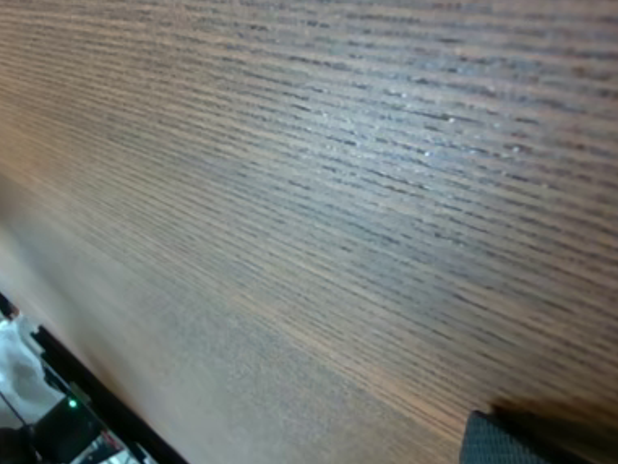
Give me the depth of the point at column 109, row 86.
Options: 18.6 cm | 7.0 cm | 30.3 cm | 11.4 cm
11.4 cm
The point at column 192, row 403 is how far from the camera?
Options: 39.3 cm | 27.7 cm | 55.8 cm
27.7 cm
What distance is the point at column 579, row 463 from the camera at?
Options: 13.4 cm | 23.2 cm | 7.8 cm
7.8 cm
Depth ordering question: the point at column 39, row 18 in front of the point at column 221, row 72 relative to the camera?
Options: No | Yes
No
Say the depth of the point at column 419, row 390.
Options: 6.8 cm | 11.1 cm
11.1 cm
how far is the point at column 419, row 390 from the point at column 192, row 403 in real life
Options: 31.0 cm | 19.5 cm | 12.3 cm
19.5 cm
